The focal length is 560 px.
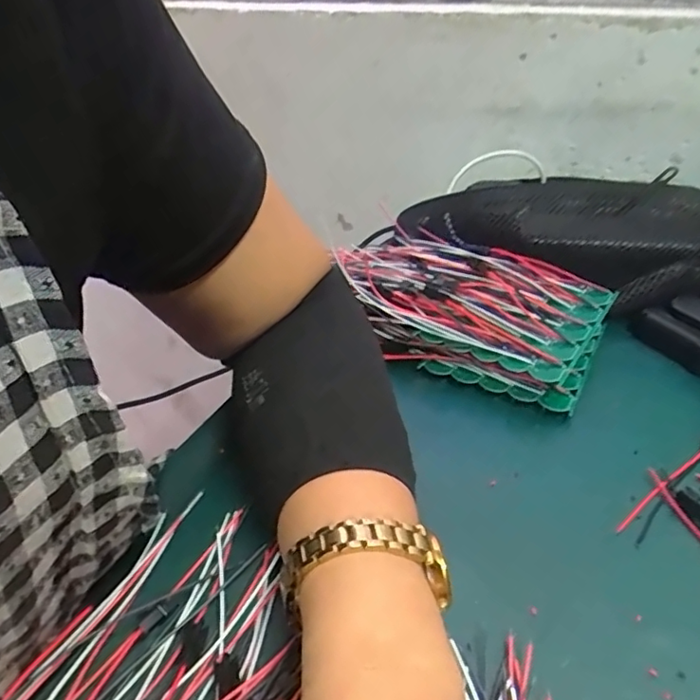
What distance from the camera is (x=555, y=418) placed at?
13.07 inches

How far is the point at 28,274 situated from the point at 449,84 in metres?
0.476

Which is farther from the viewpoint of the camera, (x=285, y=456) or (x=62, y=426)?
(x=285, y=456)

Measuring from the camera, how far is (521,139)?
538mm

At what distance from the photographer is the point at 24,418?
14.5 cm

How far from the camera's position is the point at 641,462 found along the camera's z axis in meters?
0.297

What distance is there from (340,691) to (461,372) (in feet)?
0.749

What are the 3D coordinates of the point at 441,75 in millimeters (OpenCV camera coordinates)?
(85, -256, 524)

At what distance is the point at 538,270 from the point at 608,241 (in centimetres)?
7.0

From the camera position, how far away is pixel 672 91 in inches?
15.70

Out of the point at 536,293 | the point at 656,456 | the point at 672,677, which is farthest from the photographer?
the point at 536,293

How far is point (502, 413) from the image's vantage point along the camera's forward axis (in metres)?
0.341

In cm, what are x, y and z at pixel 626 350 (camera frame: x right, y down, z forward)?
(19.1, 0.0, 38.9)

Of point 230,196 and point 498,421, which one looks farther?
point 498,421

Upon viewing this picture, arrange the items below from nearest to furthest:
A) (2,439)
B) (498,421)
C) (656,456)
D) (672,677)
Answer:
1. (2,439)
2. (672,677)
3. (656,456)
4. (498,421)

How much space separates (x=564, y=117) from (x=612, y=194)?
0.097m

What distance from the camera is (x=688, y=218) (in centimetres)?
40.9

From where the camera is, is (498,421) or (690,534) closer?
(690,534)

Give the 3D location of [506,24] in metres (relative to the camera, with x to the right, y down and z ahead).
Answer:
(0.138, -0.285, 0.493)

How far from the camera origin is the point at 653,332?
1.261ft

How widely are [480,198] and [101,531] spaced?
373 millimetres

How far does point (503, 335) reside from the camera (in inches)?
13.74

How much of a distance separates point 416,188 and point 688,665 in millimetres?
480
